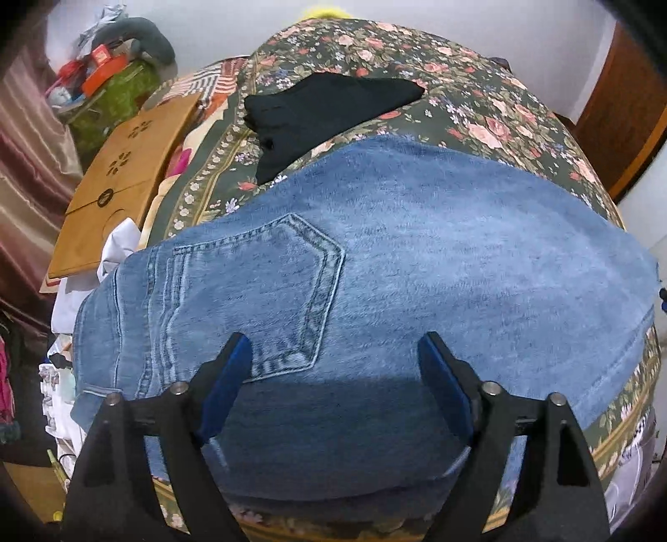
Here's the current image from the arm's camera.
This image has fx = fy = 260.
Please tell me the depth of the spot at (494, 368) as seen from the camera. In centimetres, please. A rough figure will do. Around 10 centimetres.
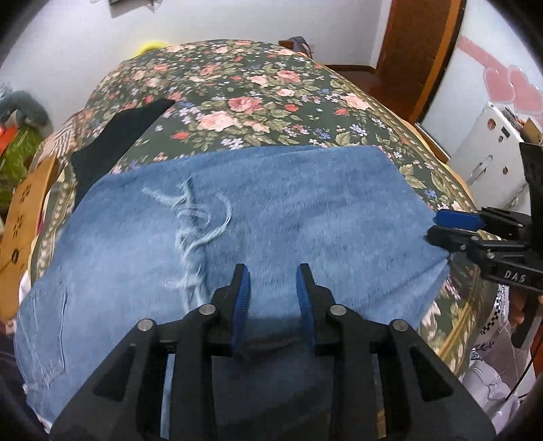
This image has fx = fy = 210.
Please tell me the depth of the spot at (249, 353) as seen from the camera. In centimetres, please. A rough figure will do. Around 9 centimetres.
